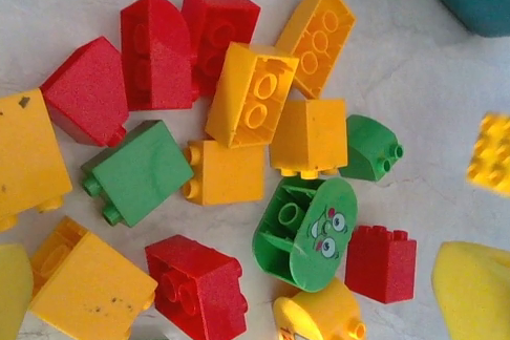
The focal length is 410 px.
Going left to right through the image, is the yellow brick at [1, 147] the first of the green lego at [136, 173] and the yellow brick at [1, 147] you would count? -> yes
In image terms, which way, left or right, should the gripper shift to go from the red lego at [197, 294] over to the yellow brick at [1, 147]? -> left
